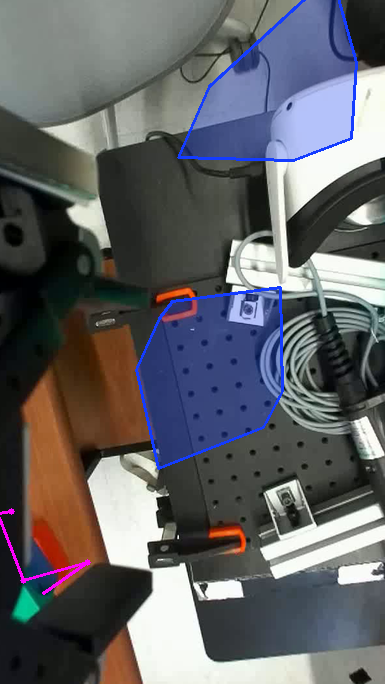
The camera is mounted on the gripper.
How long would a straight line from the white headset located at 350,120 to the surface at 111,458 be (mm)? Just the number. 1219
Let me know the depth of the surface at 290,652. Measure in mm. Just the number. 569
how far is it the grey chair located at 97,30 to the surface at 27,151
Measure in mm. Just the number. 719
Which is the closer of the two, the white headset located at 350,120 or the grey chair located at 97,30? white headset
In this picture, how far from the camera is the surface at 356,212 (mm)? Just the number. 428
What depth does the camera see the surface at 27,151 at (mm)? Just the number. 94
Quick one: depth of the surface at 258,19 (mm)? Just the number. 1143
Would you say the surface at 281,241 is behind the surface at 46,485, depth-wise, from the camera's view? no
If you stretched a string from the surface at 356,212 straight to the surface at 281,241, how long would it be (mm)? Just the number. 123
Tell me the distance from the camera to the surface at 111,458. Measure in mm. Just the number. 1375
